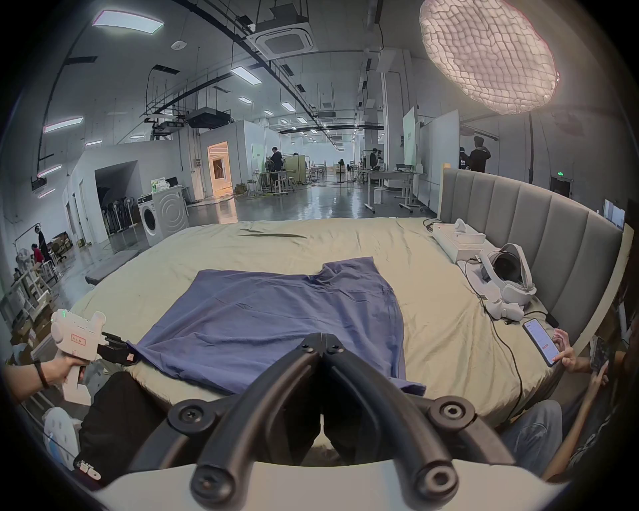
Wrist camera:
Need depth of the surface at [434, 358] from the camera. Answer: 29.2 centimeters
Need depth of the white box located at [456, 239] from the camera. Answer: 63.4 centimeters
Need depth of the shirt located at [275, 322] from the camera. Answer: 41.6 centimeters
